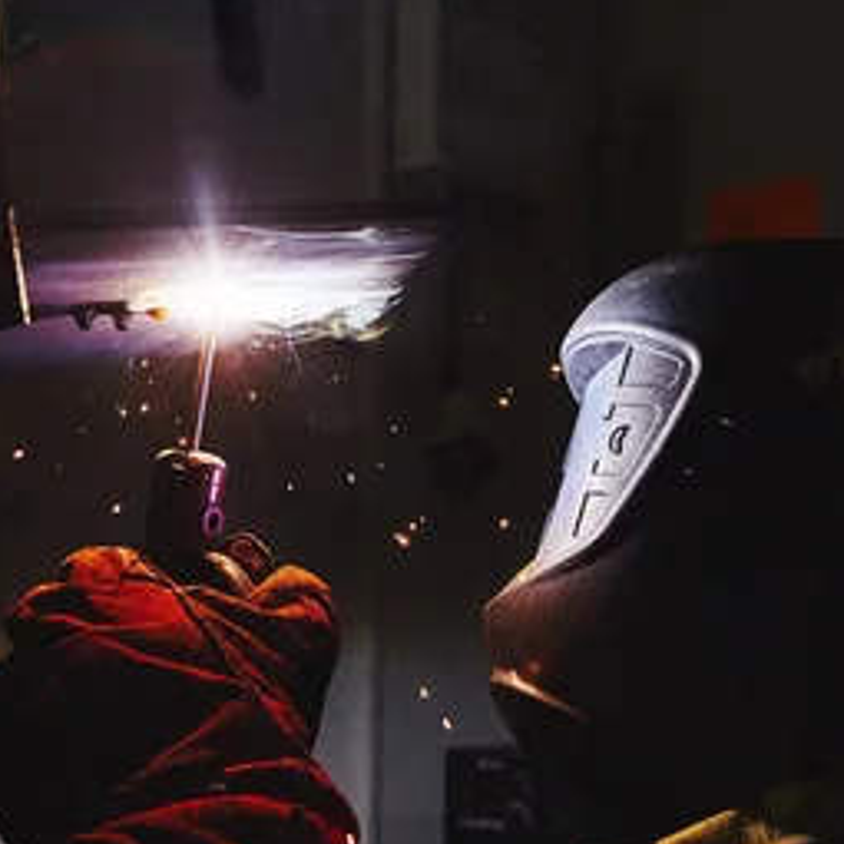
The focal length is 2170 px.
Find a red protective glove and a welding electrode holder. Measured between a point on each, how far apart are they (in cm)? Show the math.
Red protective glove: at (180, 752), depth ≈ 98.4 cm
Welding electrode holder: at (200, 524), depth ≈ 104.1 cm
Gap across the image ≈ 10.5 cm
Depth gap = 104.1 - 98.4 = 5.7 cm
Distance = √(gap across the image² + depth gap²) = √(10.5² + 5.7²) = 11.9 cm
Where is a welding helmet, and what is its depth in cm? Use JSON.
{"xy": [789, 521], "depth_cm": 102.6}
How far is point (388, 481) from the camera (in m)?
1.188
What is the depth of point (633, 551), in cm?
103.2
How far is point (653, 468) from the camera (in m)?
1.029
